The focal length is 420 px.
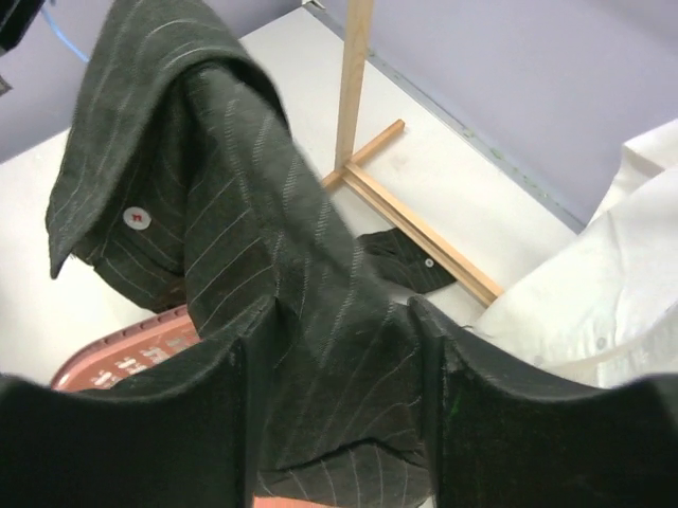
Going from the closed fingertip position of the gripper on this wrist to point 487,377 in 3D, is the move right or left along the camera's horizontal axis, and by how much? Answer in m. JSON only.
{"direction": "right", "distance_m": 0.027}

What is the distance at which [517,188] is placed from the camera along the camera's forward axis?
0.649 meters

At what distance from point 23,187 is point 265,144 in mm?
626

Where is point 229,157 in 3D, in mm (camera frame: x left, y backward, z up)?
(41, -145, 36)

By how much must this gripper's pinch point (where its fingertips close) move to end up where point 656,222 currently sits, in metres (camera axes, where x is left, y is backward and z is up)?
(-0.286, -0.228, 0.050)

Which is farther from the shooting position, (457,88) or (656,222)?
(457,88)

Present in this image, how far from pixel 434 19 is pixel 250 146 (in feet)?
2.021

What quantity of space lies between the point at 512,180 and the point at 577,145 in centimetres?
10.7

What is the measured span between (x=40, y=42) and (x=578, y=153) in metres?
0.766

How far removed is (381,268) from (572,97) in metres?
0.338

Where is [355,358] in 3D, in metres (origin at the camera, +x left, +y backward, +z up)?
(-0.003, -0.131, -0.031)

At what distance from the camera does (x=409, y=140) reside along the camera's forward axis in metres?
0.672

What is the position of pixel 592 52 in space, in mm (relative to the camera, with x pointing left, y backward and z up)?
(-297, -494, 249)

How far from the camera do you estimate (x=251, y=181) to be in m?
0.140

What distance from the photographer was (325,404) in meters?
0.139

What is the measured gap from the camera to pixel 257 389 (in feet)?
0.352

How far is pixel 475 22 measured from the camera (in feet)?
1.917

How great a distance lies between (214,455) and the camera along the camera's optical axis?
0.074 meters

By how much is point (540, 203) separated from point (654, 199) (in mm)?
260

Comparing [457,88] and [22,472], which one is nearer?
[22,472]

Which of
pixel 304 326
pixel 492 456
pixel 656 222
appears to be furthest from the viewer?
pixel 656 222

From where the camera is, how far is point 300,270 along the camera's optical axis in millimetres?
133

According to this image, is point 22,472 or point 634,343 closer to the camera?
point 22,472

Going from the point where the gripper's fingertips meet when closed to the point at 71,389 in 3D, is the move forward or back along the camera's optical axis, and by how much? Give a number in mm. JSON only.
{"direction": "forward", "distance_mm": 185}

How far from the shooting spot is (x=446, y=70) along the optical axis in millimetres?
673

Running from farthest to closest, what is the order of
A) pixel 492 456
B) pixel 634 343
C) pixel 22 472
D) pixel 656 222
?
pixel 656 222 > pixel 634 343 > pixel 492 456 > pixel 22 472

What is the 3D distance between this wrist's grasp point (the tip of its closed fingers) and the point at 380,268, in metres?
0.403
